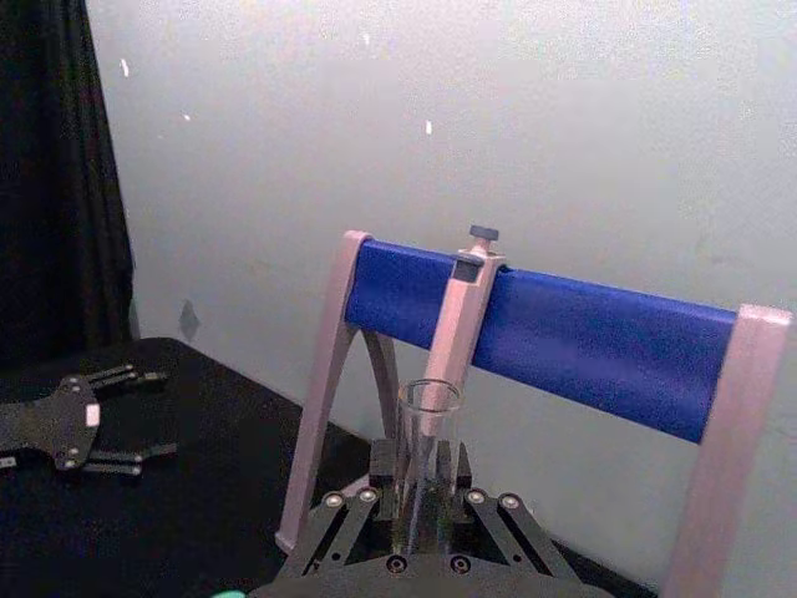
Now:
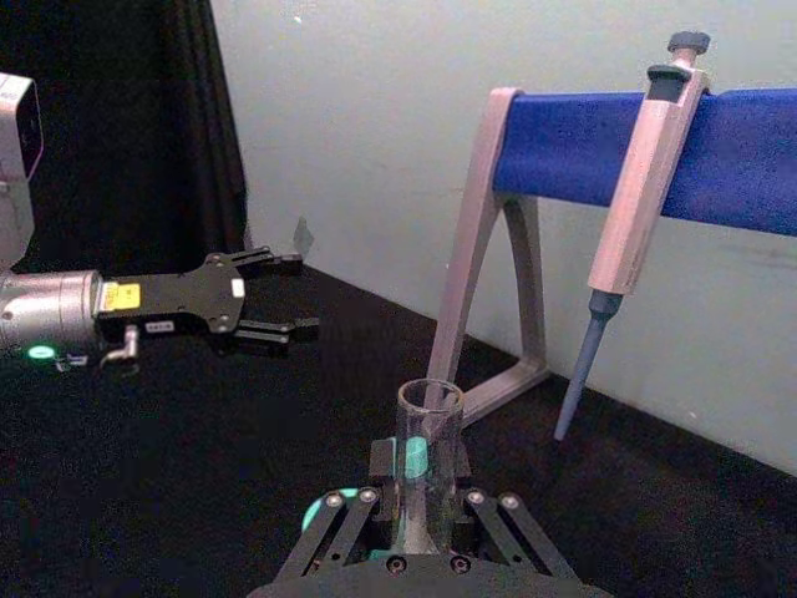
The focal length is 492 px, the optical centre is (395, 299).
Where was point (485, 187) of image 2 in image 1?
[338, 317]
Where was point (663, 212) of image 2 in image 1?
[473, 363]
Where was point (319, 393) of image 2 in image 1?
[186, 504]
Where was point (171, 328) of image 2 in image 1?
[13, 464]
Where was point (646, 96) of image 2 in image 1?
[453, 274]
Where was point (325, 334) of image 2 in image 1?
[201, 432]
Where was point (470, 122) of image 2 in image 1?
[341, 235]
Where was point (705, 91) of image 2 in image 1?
[500, 269]
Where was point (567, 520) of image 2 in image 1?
out of view
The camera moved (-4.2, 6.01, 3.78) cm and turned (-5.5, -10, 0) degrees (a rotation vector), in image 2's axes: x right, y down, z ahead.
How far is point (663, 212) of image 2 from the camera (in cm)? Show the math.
Same point in image 1: (473, 363)
Lens distortion: small
With the camera's turn undone = (473, 363) rotated by (5.5, 10, 0) degrees = (564, 317)
Parallax in y = 317 - 212 = 105 px
Pixels from centre = 317 - 299 = 18 px
Depth = (focal length * move down - pixels from centre * move ahead) / parallax = (492 * 6.01 - 18 * 3.78) / 105 = (2956.92 - 68.04) / 105 = 2888.88 / 105 = 27.5 cm
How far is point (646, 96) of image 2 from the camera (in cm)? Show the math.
Same point in image 1: (453, 274)
Lens distortion: small
With the camera's turn undone = (453, 274) rotated by (5.5, 10, 0) degrees = (544, 224)
Parallax in y = 224 - 96 = 128 px
Pixels from centre = 224 - 299 = -75 px
Depth = (focal length * move down - pixels from centre * move ahead) / parallax = (492 * 6.01 - (-75) * 3.78) / 128 = (2956.92 - (-283.5)) / 128 = 3240.42 / 128 = 25.3 cm
